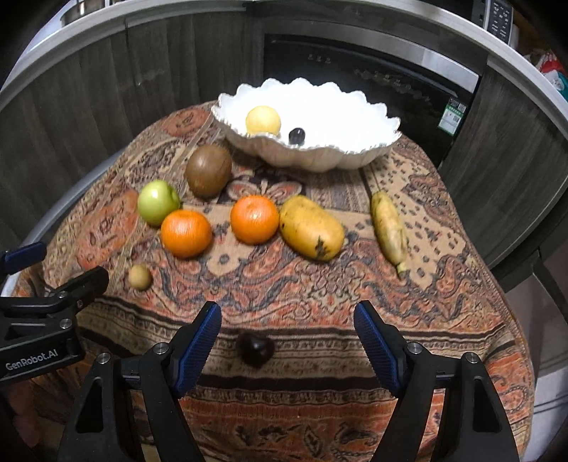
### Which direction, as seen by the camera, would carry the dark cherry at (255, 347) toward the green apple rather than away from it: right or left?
left

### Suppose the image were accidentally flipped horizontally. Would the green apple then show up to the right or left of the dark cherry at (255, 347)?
right

